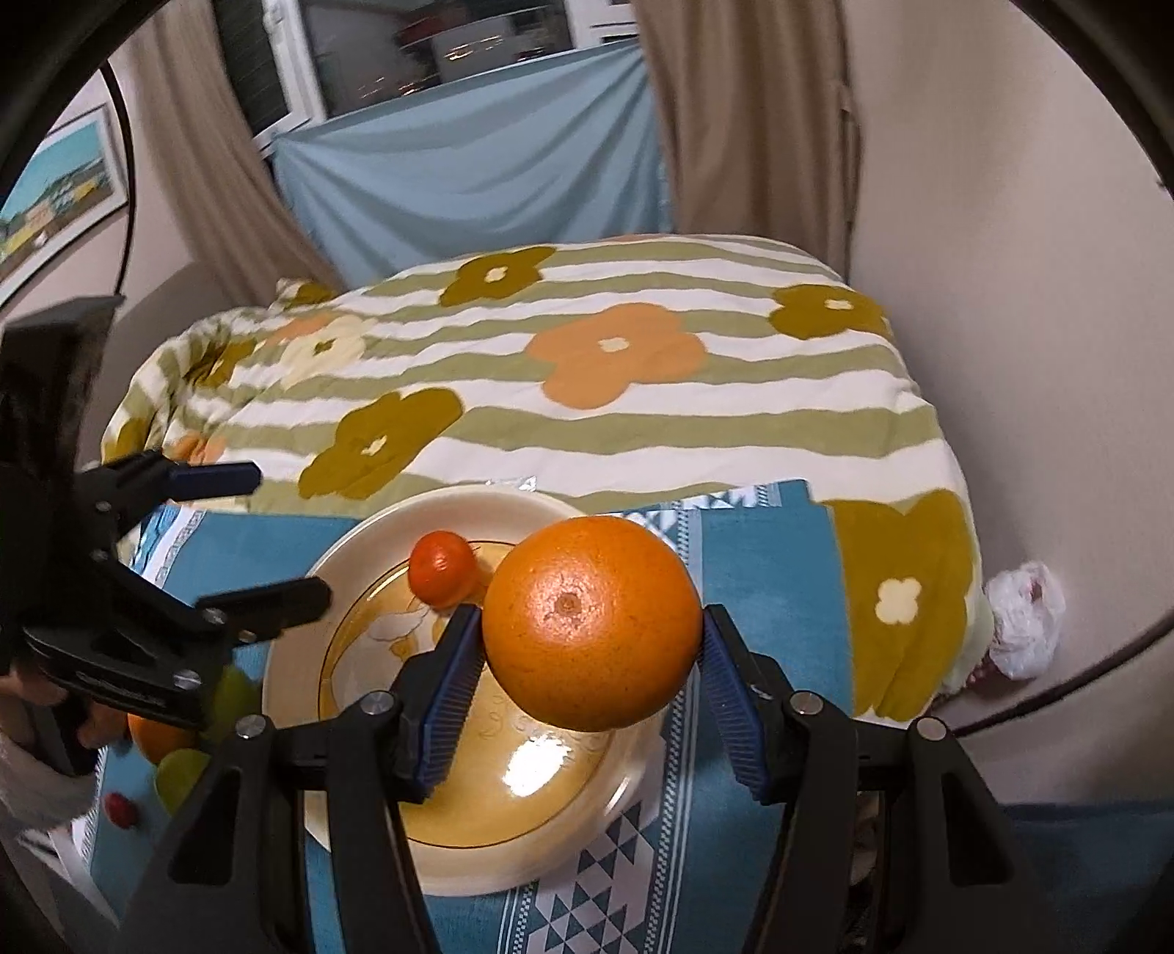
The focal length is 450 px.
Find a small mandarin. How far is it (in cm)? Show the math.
Pixel: (441, 569)
Endpoints: (443, 530), (443, 608)
Size in pixels = 608 − 530 = 78 px
True size ≈ 3.9 cm
Depth = focal length × true size / size in pixels = 450 × 3.9 / 78 = 22.5 cm
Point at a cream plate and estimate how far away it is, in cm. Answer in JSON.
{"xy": [294, 660], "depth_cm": 19.3}
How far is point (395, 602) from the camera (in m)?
0.231
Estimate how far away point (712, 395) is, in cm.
58.6
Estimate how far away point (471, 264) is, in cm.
100.9
